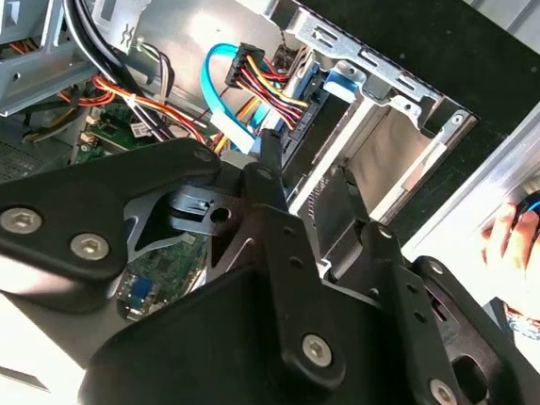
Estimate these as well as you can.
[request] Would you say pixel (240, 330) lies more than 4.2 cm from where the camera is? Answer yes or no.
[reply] Yes
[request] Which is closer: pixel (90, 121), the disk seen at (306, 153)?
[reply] The disk seen at (306, 153)
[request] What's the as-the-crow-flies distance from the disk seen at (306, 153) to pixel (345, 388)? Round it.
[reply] 16 cm
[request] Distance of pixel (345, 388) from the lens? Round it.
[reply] 7 cm
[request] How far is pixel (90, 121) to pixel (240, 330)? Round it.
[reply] 33 cm
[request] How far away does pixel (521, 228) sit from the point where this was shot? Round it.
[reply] 36 cm
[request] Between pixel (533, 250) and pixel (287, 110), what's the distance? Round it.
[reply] 30 cm
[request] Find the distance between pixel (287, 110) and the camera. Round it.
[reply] 20 cm
